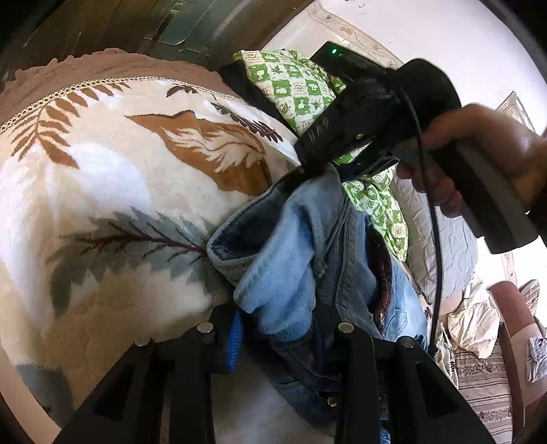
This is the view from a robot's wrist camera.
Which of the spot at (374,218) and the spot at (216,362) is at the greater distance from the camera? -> The spot at (374,218).
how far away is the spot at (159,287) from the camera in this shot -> 8.9 centimeters.
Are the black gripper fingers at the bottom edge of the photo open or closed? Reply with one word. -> Open
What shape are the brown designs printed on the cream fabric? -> Leaf-shaped
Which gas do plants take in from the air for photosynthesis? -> Carbon dioxide
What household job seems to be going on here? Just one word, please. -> Folding
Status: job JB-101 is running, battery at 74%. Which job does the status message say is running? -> JB-101
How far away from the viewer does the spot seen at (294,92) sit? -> 37.2 centimeters.
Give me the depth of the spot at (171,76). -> 21.4 centimeters.
